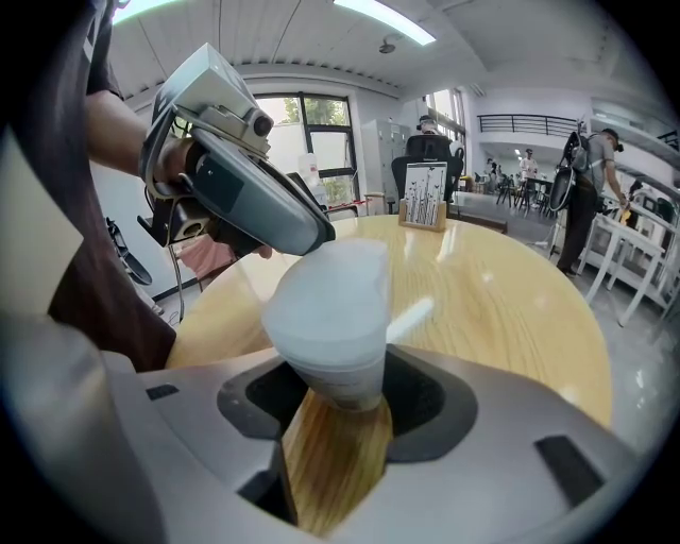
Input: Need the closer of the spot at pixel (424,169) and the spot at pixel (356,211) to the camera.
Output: the spot at pixel (424,169)
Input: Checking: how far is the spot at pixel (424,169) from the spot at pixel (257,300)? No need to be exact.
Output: approximately 40 cm
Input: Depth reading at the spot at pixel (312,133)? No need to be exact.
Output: approximately 236 cm
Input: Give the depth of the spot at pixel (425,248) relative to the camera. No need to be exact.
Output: approximately 26 cm
